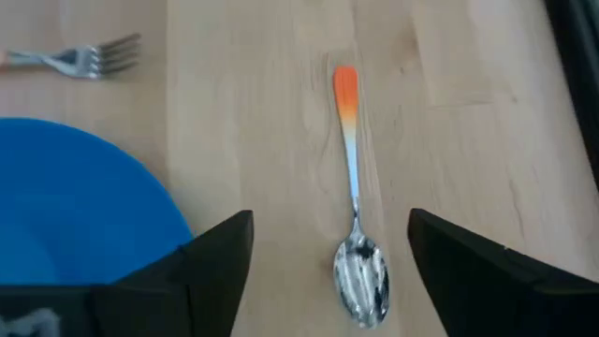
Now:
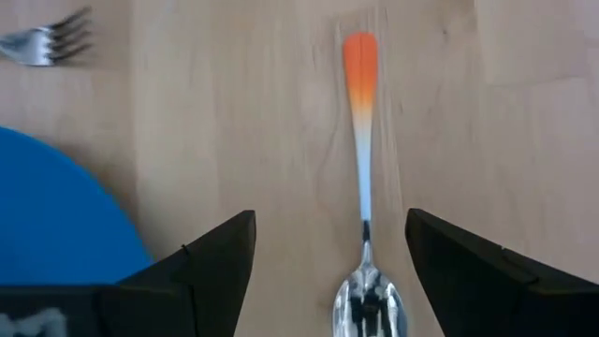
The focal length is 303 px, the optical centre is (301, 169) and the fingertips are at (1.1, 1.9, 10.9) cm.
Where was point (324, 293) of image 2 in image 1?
[324, 255]
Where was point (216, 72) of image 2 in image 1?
[237, 89]
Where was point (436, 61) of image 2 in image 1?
[397, 89]
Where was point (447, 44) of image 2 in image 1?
[404, 78]
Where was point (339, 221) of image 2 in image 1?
[334, 199]
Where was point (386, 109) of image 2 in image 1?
[365, 122]
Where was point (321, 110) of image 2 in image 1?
[318, 121]
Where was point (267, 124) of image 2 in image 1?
[276, 129]
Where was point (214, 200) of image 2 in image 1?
[234, 185]
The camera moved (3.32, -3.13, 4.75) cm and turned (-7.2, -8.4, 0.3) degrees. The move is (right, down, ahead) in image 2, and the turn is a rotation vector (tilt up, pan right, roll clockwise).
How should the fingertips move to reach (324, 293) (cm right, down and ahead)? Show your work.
Same point in image 1: (324, 255)
Lens distortion: small
Without the rotation = (324, 255) rotated by (7.2, 8.4, -0.3) degrees = (369, 216)
Disparity in y = 216 − 293 = -77 px
Pixels from centre = 216 − 169 = 47 px
Depth = (focal length × move down − pixels from centre × move ahead) ÷ disparity = (303 × (-3.13) − 47 × 4.75) ÷ (-77) = (-948.39 − 223.25) ÷ (-77) = -1171.64 ÷ (-77) = 15.2 cm
Right of the camera = (x − centre x) × depth ÷ focal length = (324 − 301) × 15.2 ÷ 303 = 1.2 cm
Down from the camera = (y − centre y) × depth ÷ focal length = (293 − 169) × 15.2 ÷ 303 = 6.2 cm
From the fingertips = (right, down, depth) − fingertips = (1.2, 6.2, 15.2) − (1.1, 1.9, 10.9) = (0.1, 4.3, 4.3) cm
Would the fingertips close on that exact spot? no
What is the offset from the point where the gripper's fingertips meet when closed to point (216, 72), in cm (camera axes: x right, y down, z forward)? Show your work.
Same point in image 1: (237, 89)
Lens distortion: small
Without the rotation = (237, 89) rotated by (7.2, 8.4, -0.3) degrees = (280, 49)
Disparity in x = 280 − 216 = 64 px
Pixels from centre = 280 − 301 = -21 px
Depth = (focal length × move right − pixels from centre × move ahead) ÷ disparity = (303 × 3.32 − (-21) × 4.75) ÷ 64 = (1005.96 − (-99.75)) ÷ 64 = 1105.71 ÷ 64 = 17.3 cm
Right of the camera = (x − centre x) × depth ÷ focal length = (216 − 301) × 17.3 ÷ 303 = -4.9 cm
Down from the camera = (y − centre y) × depth ÷ focal length = (72 − 169) × 17.3 ÷ 303 = -5.5 cm
From the fingertips = (right, down, depth) − fingertips = (-4.9, -5.5, 17.3) − (1.1, 1.9, 10.9) = (-6.0, -7.4, 6.4) cm
Would the fingertips close on that exact spot? no
